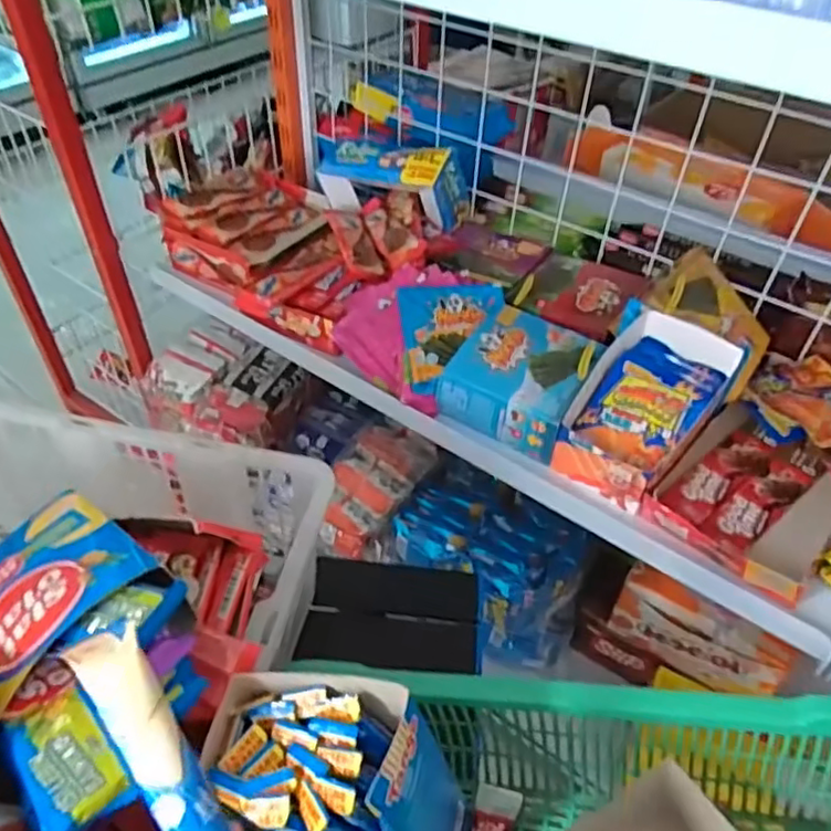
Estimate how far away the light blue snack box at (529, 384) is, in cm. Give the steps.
Endpoints: (456, 351), (570, 403)
Actual span ≈ 12.9 cm
Apparent span = √((570 - 456)² + (403 - 351)²) = 125 px
Focal length ≈ 680 px
Distance = focal length × actual span / apparent span = 680 × 12.9 / 125 = 70.2 cm
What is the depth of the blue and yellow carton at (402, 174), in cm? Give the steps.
Endpoints: (320, 137), (468, 206)
Actual span ≈ 20.3 cm
Apparent span = √((468 - 320)² + (206 - 137)²) = 163 px
Distance = focal length × actual span / apparent span = 680 × 20.3 / 163 = 84.7 cm
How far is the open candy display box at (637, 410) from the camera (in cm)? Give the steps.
Endpoints: (694, 325), (590, 491)
Actual span ≈ 18.5 cm
Apparent span = √((694 - 590)² + (491 - 325)²) = 196 px
Distance = focal length × actual span / apparent span = 680 × 18.5 / 196 = 64.2 cm
